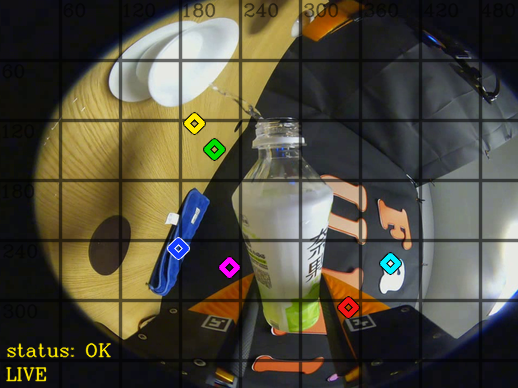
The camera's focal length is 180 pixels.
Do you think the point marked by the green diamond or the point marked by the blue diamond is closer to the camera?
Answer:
point marked by the blue diamond
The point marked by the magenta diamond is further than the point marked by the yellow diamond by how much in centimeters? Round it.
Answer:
23
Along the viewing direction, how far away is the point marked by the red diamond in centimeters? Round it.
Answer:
7
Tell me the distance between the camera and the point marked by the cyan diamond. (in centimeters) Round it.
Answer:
62
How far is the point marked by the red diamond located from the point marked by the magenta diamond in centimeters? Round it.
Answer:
48
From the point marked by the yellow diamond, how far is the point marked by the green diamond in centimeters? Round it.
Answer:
21
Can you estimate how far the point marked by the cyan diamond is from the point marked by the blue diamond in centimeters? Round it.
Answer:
92
